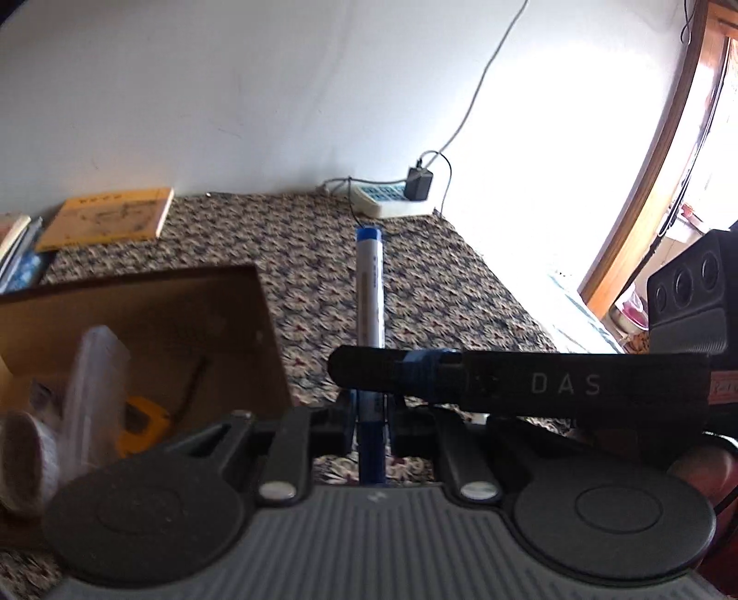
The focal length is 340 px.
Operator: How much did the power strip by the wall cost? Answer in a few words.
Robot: Can't tell from the photo.
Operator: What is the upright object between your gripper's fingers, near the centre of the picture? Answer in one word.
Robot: Marker
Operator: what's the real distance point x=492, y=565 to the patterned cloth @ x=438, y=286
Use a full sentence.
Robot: Point x=492, y=565 and the patterned cloth @ x=438, y=286 are 0.489 m apart.
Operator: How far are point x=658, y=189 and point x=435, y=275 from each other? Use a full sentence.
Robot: A string stretched from point x=658, y=189 to point x=435, y=275 would measure 1.248 m.
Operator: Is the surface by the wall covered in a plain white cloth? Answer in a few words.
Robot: No, it's patterned.
